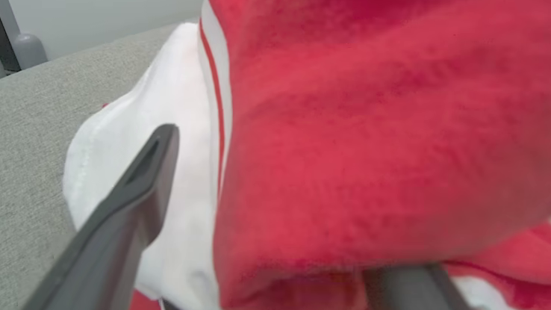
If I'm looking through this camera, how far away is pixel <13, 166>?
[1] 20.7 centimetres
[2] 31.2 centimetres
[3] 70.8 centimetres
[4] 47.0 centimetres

1

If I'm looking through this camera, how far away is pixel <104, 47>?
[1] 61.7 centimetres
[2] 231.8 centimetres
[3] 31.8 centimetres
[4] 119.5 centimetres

3

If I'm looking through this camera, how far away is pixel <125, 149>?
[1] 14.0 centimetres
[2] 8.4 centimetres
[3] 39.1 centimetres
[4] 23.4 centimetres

1

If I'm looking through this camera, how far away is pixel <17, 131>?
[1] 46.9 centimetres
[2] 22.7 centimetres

2

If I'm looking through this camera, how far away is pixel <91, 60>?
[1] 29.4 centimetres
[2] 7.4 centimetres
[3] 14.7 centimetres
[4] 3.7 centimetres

1

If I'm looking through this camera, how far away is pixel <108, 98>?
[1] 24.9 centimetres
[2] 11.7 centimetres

1

